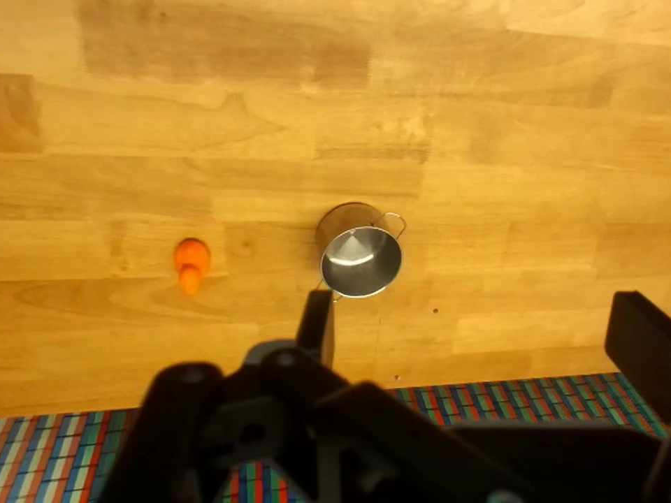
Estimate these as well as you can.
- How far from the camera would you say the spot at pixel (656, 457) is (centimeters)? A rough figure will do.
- Around 7 centimeters.
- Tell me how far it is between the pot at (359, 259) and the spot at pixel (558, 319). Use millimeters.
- It's about 357 millimeters.
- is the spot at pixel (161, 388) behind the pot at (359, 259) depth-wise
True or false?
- False.
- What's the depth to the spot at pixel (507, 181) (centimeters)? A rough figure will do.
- Looks like 63 centimeters.
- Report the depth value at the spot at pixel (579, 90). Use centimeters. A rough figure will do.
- I'd estimate 58 centimeters.
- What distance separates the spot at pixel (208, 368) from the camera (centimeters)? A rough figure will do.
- Estimated at 11 centimeters.
